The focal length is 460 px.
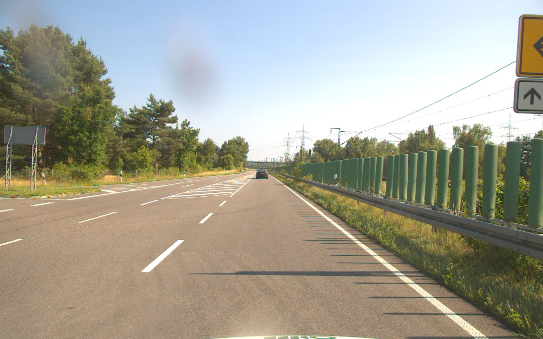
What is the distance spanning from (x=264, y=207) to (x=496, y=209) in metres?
11.0

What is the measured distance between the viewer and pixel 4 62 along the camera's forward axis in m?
47.9

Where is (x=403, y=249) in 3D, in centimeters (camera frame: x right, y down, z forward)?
(237, 146, 849)

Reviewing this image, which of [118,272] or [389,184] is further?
[389,184]

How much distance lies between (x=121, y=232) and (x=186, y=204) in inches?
323

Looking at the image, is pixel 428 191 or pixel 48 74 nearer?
pixel 428 191

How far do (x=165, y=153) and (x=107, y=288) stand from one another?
220ft

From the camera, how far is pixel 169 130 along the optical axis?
227 feet

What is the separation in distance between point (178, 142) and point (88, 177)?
31167 millimetres

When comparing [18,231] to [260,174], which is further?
[260,174]

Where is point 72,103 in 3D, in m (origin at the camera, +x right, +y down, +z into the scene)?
(-19.00, -5.66, 42.67)

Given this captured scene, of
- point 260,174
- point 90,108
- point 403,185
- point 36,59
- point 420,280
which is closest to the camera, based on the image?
point 420,280

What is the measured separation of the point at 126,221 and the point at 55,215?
329 centimetres

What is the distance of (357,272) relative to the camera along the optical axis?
270 inches

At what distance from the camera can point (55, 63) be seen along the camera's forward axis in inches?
1721

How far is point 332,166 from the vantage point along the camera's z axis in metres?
24.9

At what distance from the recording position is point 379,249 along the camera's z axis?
29.3 feet

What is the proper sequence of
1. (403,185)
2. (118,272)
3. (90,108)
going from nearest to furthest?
1. (118,272)
2. (403,185)
3. (90,108)

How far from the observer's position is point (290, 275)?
21.8 ft

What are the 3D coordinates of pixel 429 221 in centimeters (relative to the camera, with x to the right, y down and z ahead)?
(319, 108, 948)

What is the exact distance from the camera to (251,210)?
1659cm

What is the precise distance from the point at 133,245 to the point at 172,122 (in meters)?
61.9

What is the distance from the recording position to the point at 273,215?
14993 mm
